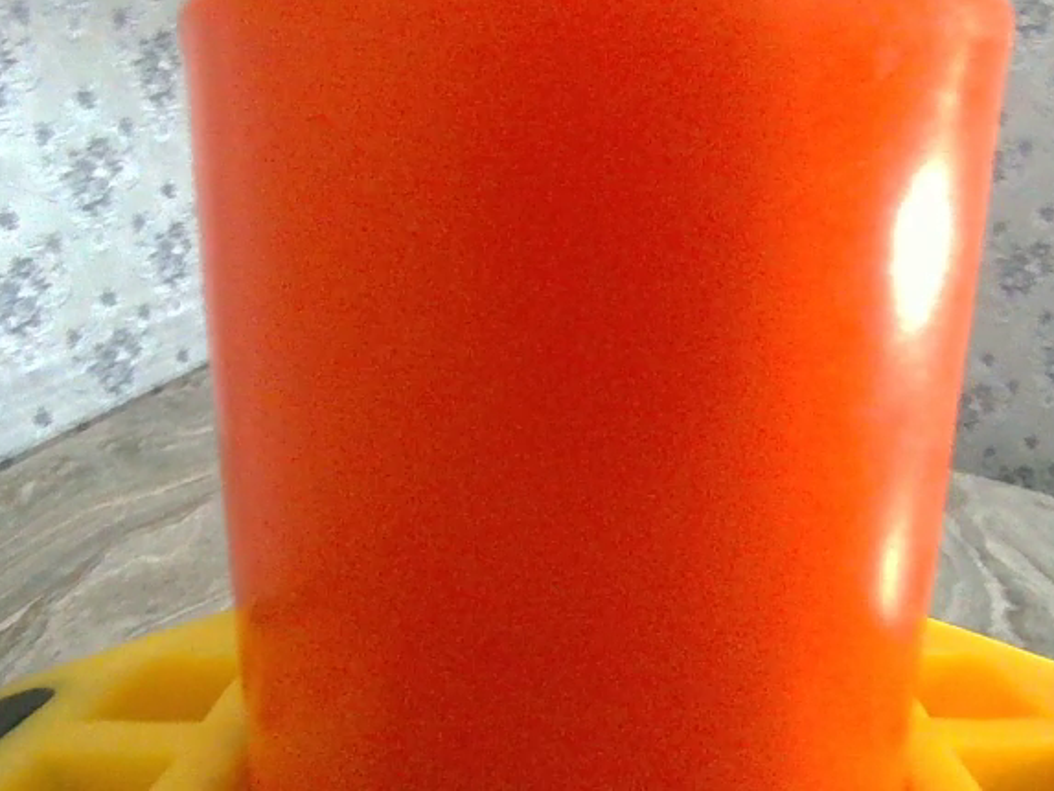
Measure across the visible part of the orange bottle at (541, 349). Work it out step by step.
True span ≈ 5.2 cm
Endpoints: (214, 349), (962, 349)
Span in pixels = 962 - 214 = 748 px
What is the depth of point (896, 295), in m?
0.045
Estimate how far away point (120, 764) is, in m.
0.054
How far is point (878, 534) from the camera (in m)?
0.048
